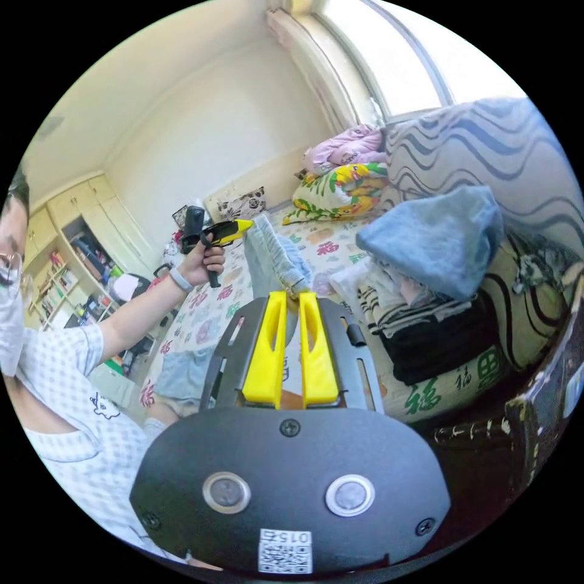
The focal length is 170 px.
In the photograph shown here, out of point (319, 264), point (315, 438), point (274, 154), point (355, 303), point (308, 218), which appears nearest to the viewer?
point (315, 438)

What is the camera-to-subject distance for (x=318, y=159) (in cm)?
111.3

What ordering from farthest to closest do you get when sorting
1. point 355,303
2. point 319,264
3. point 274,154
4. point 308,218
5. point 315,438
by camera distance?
point 274,154 → point 308,218 → point 319,264 → point 355,303 → point 315,438

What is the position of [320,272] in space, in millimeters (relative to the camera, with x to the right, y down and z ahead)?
(160, -141, 969)

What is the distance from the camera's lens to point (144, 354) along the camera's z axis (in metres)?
2.454

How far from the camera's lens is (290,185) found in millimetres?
2322

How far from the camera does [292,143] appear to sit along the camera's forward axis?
2015 mm

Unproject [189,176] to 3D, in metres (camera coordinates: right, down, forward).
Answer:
(-1.808, -2.112, 2.222)

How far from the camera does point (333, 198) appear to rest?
112.0 cm

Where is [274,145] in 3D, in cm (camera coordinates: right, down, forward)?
(-28.6, -236.2, 203.6)

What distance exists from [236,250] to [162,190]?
2.303 m

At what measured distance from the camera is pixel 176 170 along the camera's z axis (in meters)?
2.102

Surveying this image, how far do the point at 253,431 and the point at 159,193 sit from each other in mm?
3925

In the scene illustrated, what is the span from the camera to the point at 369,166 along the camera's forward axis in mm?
937

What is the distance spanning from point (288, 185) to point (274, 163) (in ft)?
1.334

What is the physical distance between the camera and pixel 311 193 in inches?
54.64

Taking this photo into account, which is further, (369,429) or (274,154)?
(274,154)

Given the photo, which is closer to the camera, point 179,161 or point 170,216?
point 179,161

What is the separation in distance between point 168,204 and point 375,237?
3679 millimetres

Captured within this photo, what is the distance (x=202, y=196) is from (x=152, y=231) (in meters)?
1.402

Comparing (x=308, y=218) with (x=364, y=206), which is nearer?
(x=364, y=206)

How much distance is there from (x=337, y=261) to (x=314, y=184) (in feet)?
2.855

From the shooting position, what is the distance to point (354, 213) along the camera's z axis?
118.0 cm
